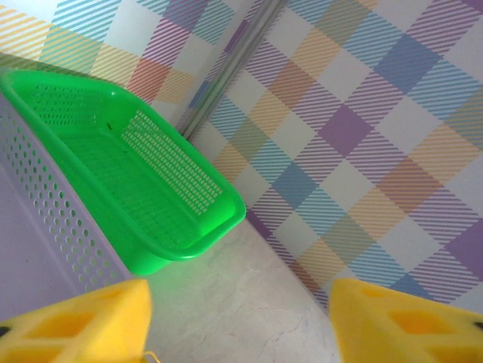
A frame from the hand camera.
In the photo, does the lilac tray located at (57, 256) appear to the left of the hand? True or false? true
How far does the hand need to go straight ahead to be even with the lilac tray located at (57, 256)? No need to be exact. About 21 cm along the axis.
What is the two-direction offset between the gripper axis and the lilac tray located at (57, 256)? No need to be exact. Move 22 cm left and 16 cm down.
